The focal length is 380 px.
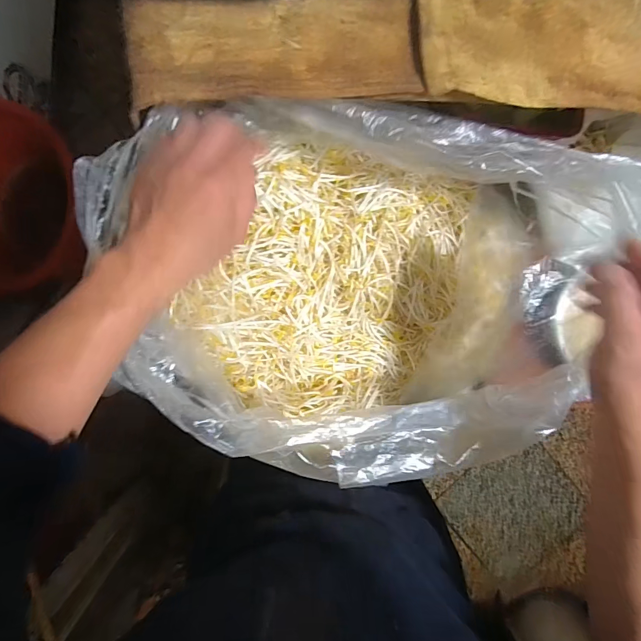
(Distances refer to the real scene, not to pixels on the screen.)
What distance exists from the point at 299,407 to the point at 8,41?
1.297 m

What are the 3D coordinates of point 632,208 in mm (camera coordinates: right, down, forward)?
(277, -101, 338)

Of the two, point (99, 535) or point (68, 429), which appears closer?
point (68, 429)

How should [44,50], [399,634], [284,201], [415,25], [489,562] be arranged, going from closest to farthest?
[399,634] < [415,25] < [284,201] < [44,50] < [489,562]

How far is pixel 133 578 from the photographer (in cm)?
116.9

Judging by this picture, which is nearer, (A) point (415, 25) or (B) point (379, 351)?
(A) point (415, 25)

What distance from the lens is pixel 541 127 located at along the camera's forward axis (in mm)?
496

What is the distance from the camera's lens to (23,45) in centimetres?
103.6

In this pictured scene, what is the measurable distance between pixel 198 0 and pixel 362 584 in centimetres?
46.5

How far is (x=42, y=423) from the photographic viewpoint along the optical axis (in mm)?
258

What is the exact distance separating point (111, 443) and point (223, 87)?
117.6cm

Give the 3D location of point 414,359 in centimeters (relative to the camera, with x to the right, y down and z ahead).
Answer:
(13.8, 5.5, 56.4)

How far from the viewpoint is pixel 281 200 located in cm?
44.4

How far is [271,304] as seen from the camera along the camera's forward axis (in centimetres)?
48.7

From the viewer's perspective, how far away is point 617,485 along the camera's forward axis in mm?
317

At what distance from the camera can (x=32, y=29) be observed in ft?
3.457

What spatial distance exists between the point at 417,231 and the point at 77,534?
1.166 meters

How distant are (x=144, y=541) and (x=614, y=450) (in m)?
1.339

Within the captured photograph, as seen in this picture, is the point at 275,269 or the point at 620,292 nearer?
the point at 620,292

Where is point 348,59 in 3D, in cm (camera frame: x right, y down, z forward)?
(2.1, -20.4, 28.7)

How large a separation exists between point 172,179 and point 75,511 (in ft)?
3.659

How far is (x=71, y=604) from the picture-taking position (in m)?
0.787

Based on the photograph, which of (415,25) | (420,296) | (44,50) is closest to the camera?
(415,25)
